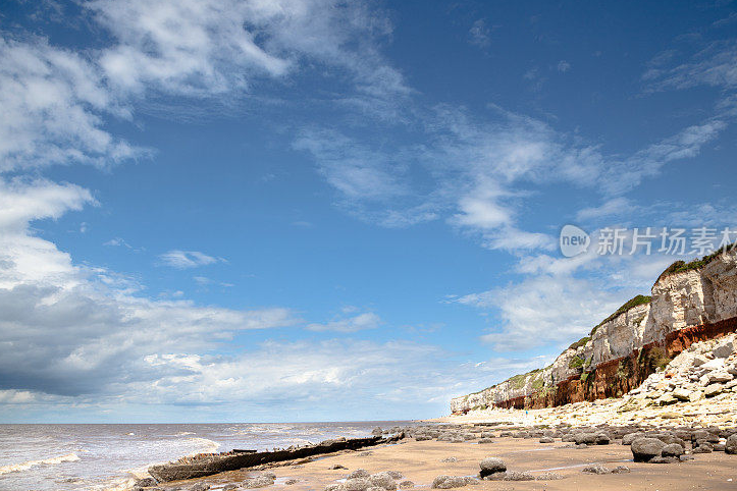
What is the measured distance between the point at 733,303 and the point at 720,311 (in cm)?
159

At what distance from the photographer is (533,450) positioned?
18.7 m

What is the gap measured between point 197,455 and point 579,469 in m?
19.9

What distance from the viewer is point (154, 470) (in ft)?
57.0

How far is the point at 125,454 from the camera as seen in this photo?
34.6 m

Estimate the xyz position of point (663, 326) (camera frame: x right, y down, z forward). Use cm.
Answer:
(3031, 830, 4116)

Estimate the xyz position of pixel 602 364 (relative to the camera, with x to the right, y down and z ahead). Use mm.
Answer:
(30573, 15425, 52403)

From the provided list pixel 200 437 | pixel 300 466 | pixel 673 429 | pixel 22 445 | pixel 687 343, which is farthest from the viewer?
pixel 200 437

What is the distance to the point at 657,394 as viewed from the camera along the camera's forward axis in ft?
93.3

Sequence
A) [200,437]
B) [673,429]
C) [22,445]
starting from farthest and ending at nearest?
[200,437] > [22,445] > [673,429]

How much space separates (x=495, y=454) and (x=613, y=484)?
10.2 m

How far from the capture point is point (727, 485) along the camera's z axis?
7.97m

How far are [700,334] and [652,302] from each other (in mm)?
6053

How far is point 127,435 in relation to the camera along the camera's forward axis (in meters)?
81.1

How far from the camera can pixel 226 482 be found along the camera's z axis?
660 inches

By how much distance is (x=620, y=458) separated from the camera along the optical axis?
13.0 m

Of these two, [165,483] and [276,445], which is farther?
[276,445]

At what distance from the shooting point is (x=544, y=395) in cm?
7267

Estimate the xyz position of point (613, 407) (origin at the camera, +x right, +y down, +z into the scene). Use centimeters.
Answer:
(1946, 1289, 3199)

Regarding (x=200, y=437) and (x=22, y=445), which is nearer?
(x=22, y=445)

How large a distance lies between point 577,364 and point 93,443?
70254 millimetres

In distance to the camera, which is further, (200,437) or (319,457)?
(200,437)

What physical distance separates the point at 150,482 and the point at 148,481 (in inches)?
7.1
